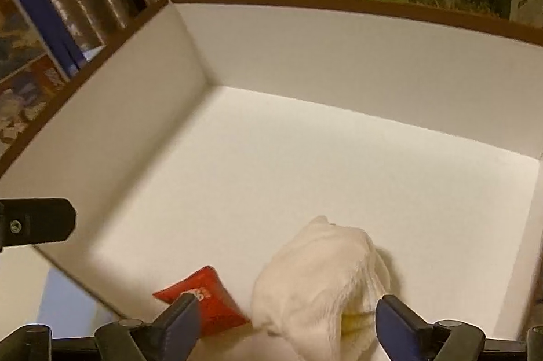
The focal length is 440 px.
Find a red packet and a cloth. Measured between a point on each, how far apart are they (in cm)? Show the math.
Red packet: at (217, 306), depth ≈ 27.7 cm
Cloth: at (316, 296), depth ≈ 24.1 cm
Difference in the image plane ≈ 6.5 cm
Depth difference = 27.7 − 24.1 = 3.6 cm
Straight-line distance = √(difference in the image plane² + depth difference²) = √(6.5² + 3.6²) = 7.4 cm
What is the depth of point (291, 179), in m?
0.35
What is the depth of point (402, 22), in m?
0.27
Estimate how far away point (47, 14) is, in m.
0.37
